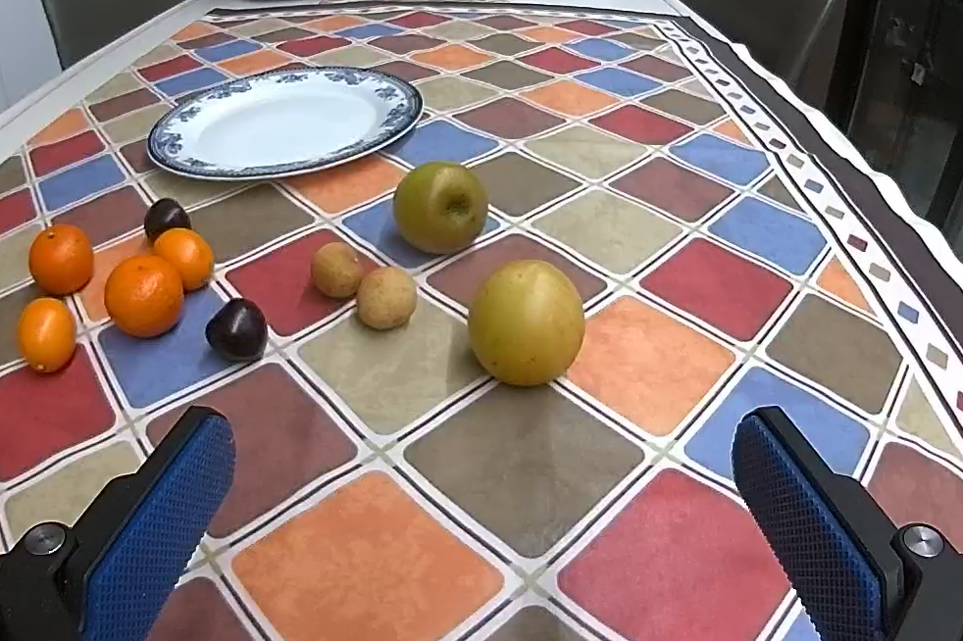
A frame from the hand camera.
the yellow pear at 526,321 → the green apple at 440,205 length (cm):
9
sensor-to-yellow pear at 526,321 distance (cm):
22
the yellow pear at 526,321 breadth (cm):
5
the green apple at 440,205 - width (cm):
5
sensor-to-green apple at 440,205 distance (cm):
30
